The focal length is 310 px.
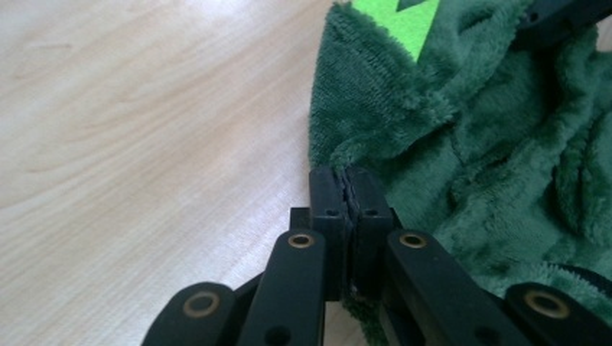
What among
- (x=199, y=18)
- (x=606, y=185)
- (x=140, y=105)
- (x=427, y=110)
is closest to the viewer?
(x=427, y=110)

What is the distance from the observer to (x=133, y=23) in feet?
0.59

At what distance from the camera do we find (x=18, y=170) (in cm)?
14.7

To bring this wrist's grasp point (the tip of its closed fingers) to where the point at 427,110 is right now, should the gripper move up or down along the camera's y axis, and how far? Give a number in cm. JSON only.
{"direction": "up", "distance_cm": 2.7}

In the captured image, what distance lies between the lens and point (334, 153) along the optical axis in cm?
10.6

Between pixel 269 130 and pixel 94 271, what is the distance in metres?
0.10

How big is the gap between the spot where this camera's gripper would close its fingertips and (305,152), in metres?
0.05

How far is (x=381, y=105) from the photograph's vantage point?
0.10 metres

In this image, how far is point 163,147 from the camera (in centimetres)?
15.5

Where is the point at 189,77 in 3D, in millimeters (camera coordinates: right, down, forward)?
(-64, -53, 171)

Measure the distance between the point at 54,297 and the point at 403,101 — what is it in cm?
15.7

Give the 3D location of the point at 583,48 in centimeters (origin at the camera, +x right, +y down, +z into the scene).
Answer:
(12.2, -5.5, 13.7)

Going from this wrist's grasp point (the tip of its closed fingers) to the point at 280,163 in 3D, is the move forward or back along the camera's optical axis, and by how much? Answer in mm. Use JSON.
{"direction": "forward", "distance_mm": 42}

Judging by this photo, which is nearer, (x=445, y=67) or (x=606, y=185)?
(x=445, y=67)

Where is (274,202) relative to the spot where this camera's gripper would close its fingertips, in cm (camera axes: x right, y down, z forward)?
(-2.4, 0.6, 3.5)

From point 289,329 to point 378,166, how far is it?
81 mm

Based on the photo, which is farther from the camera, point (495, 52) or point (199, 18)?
point (199, 18)

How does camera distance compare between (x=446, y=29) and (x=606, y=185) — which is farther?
(x=606, y=185)

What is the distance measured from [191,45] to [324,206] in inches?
5.69

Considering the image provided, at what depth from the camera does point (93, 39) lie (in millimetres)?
176

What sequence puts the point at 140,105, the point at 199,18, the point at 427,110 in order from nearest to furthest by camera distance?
1. the point at 427,110
2. the point at 140,105
3. the point at 199,18

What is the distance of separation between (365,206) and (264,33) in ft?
0.47

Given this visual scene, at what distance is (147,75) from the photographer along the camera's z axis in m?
0.17

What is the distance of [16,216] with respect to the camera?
0.14 m

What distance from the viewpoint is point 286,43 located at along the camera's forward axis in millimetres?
183

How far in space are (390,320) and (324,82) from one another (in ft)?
0.24

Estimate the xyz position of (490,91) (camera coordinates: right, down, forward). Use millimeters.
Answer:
(88, -39, 148)
